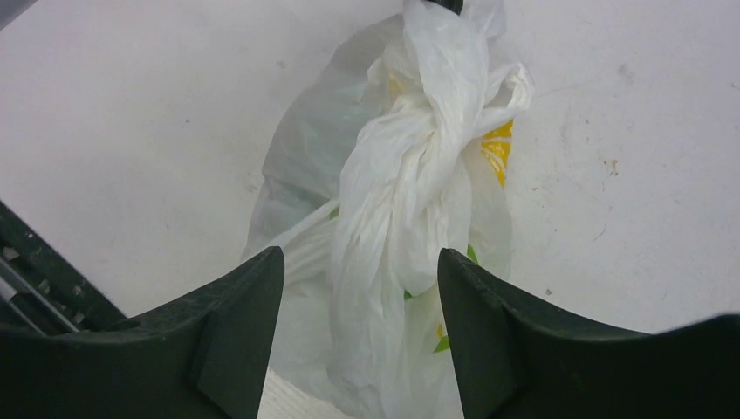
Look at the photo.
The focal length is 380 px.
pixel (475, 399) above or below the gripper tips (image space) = below
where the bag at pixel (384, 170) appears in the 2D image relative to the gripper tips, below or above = above
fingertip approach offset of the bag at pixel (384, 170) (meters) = 0.049
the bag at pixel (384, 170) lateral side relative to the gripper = right
